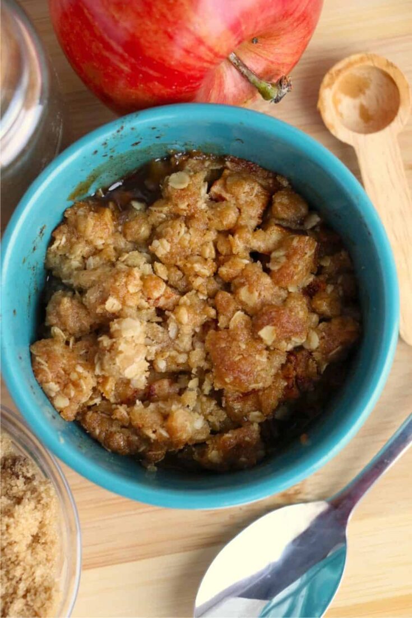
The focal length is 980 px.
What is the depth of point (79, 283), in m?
0.234
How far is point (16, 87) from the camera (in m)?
0.226
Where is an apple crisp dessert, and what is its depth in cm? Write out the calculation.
Pixel: (194, 312)
Endpoints: (36, 377), (347, 253)
Size in pixels = √((347 - 36)² + (377 - 253)²) = 335 px
Physical size ≈ 8.0 cm
Depth = focal length · physical size / size in pixels = 980 · 8.0 / 335 = 23.4 cm
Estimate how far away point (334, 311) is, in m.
0.236
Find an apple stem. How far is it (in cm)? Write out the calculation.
Pixel: (261, 83)
Endpoints: (227, 57), (285, 94)
Size in pixels = √((285 - 227)² + (94 - 57)²) = 69 px
Physical size ≈ 1.6 cm
Depth = focal length · physical size / size in pixels = 980 · 1.6 / 69 = 22.7 cm
